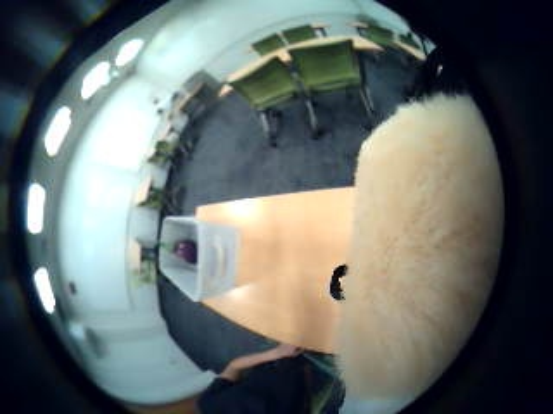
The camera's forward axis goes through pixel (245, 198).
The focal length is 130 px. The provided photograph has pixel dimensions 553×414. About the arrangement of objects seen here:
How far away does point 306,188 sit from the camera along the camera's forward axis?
1050 mm

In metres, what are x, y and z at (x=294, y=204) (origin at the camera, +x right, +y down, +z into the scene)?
(0.140, 0.018, 0.369)

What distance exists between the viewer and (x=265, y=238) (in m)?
0.40

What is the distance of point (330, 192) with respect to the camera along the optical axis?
0.32 m

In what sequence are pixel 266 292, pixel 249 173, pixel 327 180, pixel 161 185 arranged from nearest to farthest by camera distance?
pixel 266 292
pixel 327 180
pixel 249 173
pixel 161 185

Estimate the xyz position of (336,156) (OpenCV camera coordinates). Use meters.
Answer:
(0.753, -0.351, 0.955)

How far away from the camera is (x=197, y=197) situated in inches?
74.49

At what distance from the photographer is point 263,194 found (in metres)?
1.28

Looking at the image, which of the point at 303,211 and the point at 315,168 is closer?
the point at 303,211

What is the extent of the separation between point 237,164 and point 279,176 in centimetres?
58.7

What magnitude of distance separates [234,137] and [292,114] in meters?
0.85

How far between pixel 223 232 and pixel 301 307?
0.32 meters

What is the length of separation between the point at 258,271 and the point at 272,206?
20.9 centimetres

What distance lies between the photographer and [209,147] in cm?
207.9

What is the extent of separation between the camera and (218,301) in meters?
0.43

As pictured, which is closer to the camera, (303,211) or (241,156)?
(303,211)

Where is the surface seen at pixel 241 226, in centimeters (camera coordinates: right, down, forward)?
(-1.5, 10.0, 45.7)

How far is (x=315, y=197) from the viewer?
0.34 meters

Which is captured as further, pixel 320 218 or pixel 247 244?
pixel 247 244

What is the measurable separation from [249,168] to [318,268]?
129.1 cm

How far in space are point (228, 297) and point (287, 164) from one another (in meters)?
1.14

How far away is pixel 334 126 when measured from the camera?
100.3 cm

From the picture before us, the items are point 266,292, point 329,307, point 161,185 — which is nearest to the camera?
point 329,307
